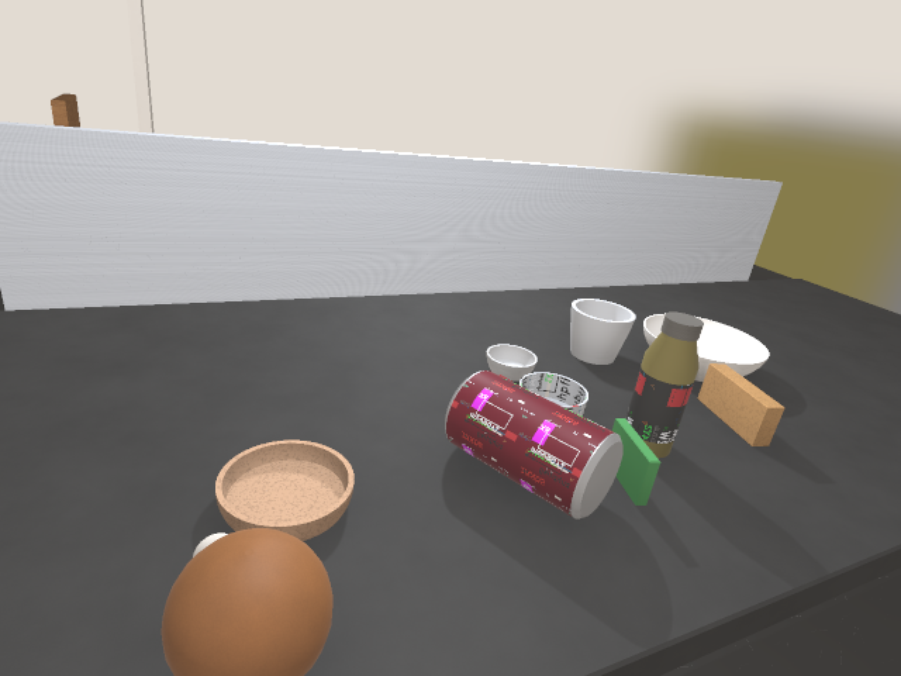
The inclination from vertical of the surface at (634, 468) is 0°.
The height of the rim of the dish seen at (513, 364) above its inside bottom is 15 mm.
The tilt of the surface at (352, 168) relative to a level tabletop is 90°.
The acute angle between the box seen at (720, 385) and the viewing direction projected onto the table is 15°.
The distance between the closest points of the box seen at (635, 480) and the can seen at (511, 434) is 16 mm.
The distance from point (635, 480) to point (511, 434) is 106 mm.
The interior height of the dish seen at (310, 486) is 13 mm.
